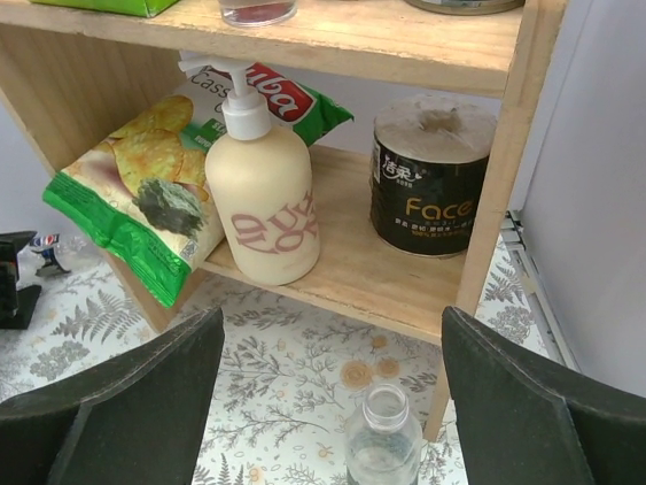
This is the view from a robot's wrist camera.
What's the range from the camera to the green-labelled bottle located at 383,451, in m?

0.316

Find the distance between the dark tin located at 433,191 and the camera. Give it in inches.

13.6

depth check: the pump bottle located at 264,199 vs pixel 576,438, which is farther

pump bottle located at 264,199

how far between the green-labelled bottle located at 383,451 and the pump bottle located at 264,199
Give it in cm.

19.8

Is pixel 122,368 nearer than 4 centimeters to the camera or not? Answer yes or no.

No

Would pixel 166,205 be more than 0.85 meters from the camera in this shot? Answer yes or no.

No

